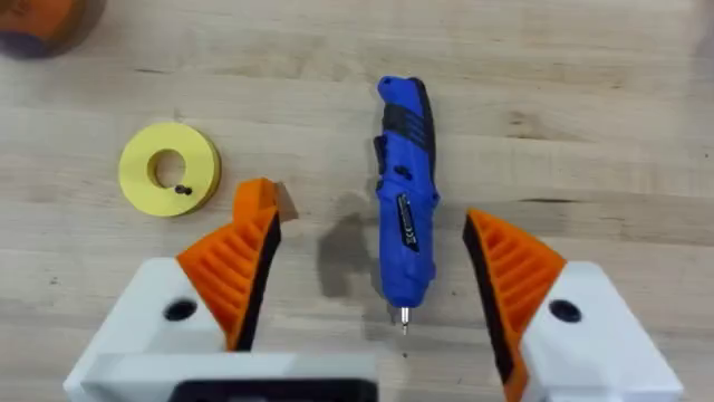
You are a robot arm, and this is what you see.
**Question:** Determine the distance from the spot at pixel (681, 316) to the spot at pixel (692, 117).
1: 28.3 centimeters 2: 19.1 centimeters 3: 12.9 centimeters
**Answer:** 2

**Question:** distance from camera to the spot at pixel (543, 151)?
1: 39.5 centimeters 2: 85.1 centimeters
**Answer:** 1

**Question:** Work out how far the spot at pixel (619, 61) is from the camera's viewpoint.
1: 40.3 centimeters 2: 22.7 centimeters
**Answer:** 1

**Question:** What's the as-the-crow-flies distance from the spot at pixel (434, 355) to the spot at pixel (619, 61)?
1: 20.1 centimeters 2: 11.9 centimeters 3: 33.9 centimeters
**Answer:** 3

**Question:** Is the spot at pixel (454, 66) more than 70 centimeters from where the picture was taken?
1: No 2: Yes
**Answer:** 1

**Question:** If you stretched a string from the spot at pixel (6, 276) straight to the spot at pixel (454, 66), how long would it be?
1: 72.4 centimeters 2: 47.6 centimeters
**Answer:** 2

**Question:** What's the depth to the spot at pixel (692, 117)?
1: 15.9 centimeters 2: 39.7 centimeters 3: 62.6 centimeters 4: 25.2 centimeters
**Answer:** 2

**Question:** I want to know how far the spot at pixel (6, 276) is from the camera.
1: 231.1 centimeters 2: 127.3 centimeters 3: 70.2 centimeters 4: 38.7 centimeters
**Answer:** 4

